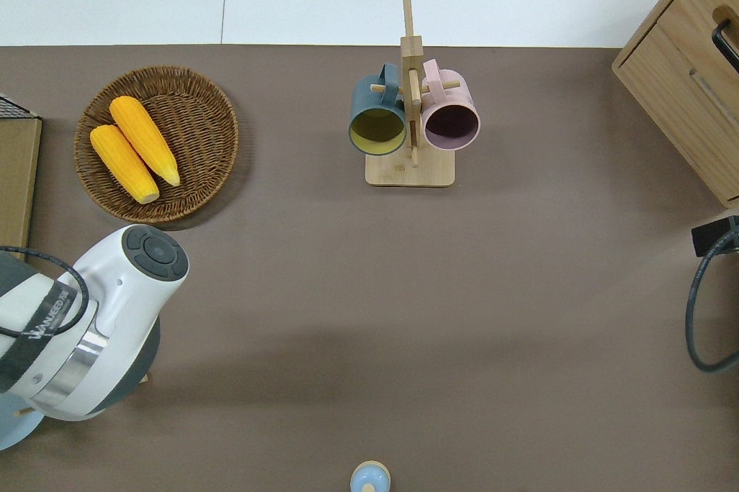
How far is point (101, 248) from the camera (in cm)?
47.3
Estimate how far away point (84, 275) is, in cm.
47.7
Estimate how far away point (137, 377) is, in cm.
46.5
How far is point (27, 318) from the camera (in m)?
0.402
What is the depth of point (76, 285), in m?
0.482
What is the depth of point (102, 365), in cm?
43.4
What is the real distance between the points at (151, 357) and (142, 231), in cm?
12.2
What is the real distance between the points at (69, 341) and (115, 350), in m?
0.036
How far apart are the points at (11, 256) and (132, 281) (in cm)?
9.2
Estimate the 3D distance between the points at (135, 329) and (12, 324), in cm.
9.0
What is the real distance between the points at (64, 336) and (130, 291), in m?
0.061
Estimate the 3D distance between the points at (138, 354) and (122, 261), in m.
0.087
